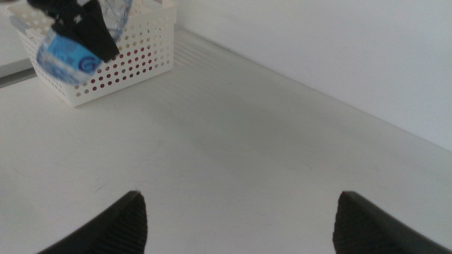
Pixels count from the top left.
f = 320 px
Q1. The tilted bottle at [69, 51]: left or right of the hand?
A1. Pretty sure it's left.

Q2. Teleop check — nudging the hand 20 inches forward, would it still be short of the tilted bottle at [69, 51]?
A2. Nope

